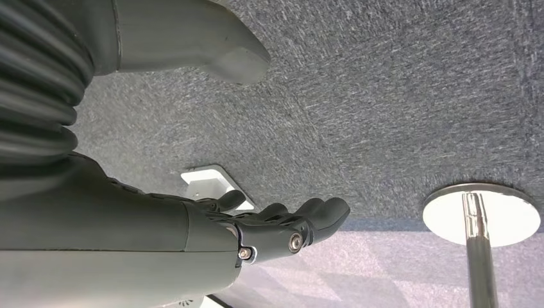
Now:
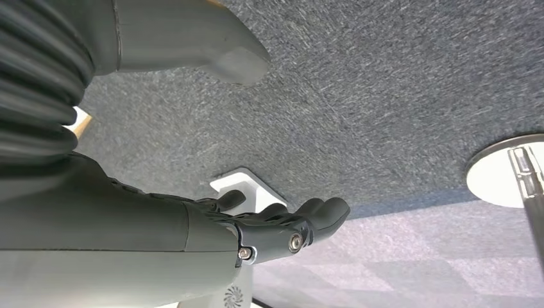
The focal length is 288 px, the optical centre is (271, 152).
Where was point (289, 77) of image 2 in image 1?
[278, 89]
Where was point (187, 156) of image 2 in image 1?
[161, 144]
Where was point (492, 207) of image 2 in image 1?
[440, 240]
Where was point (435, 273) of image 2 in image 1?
[380, 290]
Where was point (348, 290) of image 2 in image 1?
[298, 295]
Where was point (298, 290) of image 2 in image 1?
[250, 288]
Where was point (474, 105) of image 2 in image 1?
[441, 148]
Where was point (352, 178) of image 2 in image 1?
[321, 193]
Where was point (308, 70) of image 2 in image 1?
[297, 87]
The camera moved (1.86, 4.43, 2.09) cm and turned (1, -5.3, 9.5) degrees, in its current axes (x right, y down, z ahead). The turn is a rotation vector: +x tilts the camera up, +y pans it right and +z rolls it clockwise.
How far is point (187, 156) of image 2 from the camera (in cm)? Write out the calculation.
In image 1: (161, 144)
Lens distortion: small
Without the rotation = (161, 144) rotated by (-1, 5.3, -9.5) degrees = (191, 165)
Disparity in y = 165 − 156 = 9 px, too small to triangulate
Depth by eye ≈ 146.4 cm
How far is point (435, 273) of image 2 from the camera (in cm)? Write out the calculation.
In image 1: (380, 290)
Lens distortion: small
Without the rotation = (380, 290) rotated by (-1, 5.3, -9.5) degrees = (436, 279)
Disparity in y = 279 − 273 = 6 px, too small to triangulate
Depth by eye ≈ 158.9 cm
